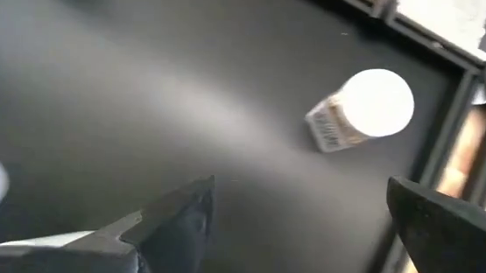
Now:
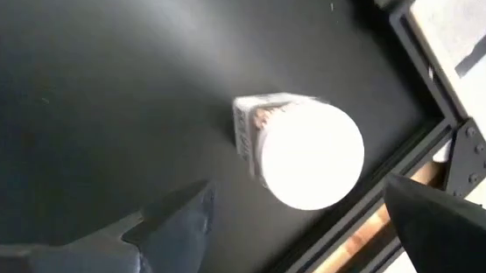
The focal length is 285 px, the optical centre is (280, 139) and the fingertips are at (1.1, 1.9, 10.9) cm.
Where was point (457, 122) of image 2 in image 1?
[479, 70]
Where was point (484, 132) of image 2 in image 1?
out of view
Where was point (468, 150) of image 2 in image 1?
out of view
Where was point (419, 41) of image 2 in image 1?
[416, 28]
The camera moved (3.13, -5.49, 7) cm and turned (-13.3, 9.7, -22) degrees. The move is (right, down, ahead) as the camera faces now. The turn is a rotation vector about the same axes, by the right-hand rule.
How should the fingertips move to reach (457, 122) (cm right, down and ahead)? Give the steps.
Same point in image 1: (479, 70)
Lens distortion: small
Without the rotation = (479, 70) rotated by (13.3, -9.7, 22) degrees = (445, 77)
Shift in y = 77 − 122 = -45 px
Pixels from centre = 77 − 139 = -62 px
Depth = (focal length × move down − pixels from centre × move ahead) ÷ shift = (285 × (-5.49) − (-62) × 7) ÷ (-45) = (-1564.65 − (-434)) ÷ (-45) = -1130.65 ÷ (-45) = 25.1 cm
Right of the camera = (x − centre x) × depth ÷ focal length = (457 − 280) × 25.1 ÷ 285 = 15.6 cm
Down from the camera = (y − centre y) × depth ÷ focal length = (122 − 139) × 25.1 ÷ 285 = -1.5 cm
From the fingertips = (right, down, depth) − fingertips = (15.6, -1.5, 25.1) − (1.1, 1.9, 10.9) = (14.5, -3.4, 14.2) cm
Between the fingers? no
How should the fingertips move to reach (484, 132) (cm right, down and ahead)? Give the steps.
Same point in image 1: out of view, so can't triangulate
Depth ≈ 26.0 cm
Right of the camera ≈ 18.8 cm
Down from the camera ≈ -0.6 cm
From the fingertips = (right, down, depth) − fingertips = (18.8, -0.6, 26.0) − (1.1, 1.9, 10.9) = (17.7, -2.5, 15.1) cm
Between the fingers? no
